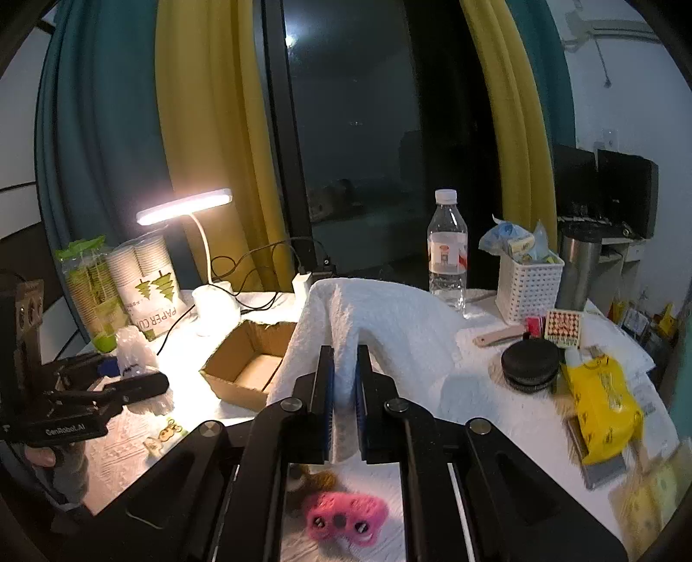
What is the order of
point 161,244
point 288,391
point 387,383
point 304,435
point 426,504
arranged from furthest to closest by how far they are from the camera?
point 161,244 → point 288,391 → point 387,383 → point 304,435 → point 426,504

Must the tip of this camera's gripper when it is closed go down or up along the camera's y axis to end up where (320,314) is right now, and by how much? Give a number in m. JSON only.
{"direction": "up", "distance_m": 0.019}

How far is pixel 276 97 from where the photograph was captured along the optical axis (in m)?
0.678

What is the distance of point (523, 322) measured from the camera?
37.8cm

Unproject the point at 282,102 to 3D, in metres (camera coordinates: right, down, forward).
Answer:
(-0.188, -0.569, 0.689)

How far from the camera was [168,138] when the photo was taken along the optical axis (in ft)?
1.650

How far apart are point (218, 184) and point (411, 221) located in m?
0.664

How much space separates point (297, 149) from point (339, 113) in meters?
0.186

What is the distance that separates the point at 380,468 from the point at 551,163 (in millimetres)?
1072

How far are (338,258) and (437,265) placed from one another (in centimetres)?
60.3

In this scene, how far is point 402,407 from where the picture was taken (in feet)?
0.253

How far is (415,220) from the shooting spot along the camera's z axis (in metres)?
0.938

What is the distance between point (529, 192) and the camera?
726mm

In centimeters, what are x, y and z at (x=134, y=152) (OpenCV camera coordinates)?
(-58.7, -36.9, 51.5)

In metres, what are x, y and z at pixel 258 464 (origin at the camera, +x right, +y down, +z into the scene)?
(-0.021, 0.045, 0.053)

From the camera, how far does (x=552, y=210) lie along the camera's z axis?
0.750 m

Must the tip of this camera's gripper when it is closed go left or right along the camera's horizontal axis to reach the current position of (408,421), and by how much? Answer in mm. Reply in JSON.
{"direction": "right", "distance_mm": 19}

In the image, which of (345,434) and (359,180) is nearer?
(345,434)

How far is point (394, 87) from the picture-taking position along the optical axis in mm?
730

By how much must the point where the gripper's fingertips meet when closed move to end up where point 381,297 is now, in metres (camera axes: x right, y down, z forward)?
(0.020, -0.029, 0.013)

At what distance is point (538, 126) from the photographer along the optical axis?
62.3 centimetres

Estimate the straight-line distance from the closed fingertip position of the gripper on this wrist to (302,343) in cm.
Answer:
2.3

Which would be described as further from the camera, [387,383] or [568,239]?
[568,239]

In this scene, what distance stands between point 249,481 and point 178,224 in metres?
0.768

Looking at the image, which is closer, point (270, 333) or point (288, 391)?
point (288, 391)

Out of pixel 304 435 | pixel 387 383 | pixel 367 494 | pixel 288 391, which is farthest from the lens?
pixel 367 494

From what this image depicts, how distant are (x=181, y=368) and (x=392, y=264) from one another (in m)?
0.797
